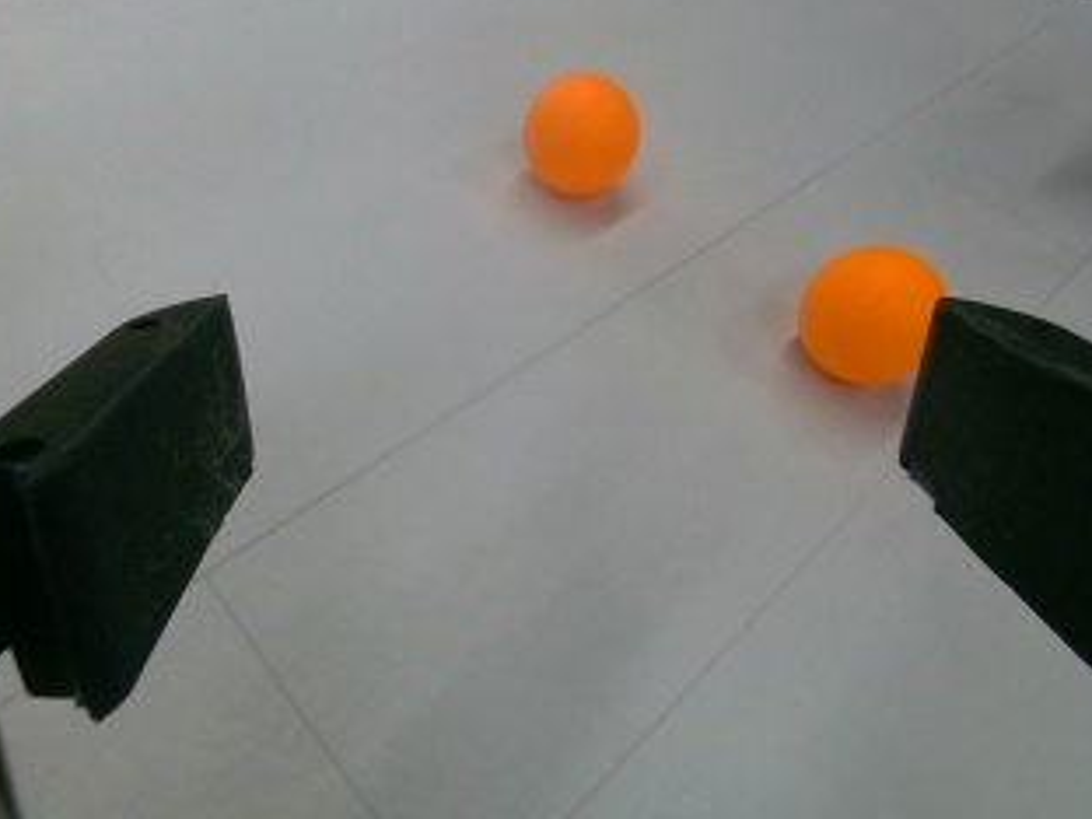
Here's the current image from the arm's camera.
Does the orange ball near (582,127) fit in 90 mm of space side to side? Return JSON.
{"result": true}

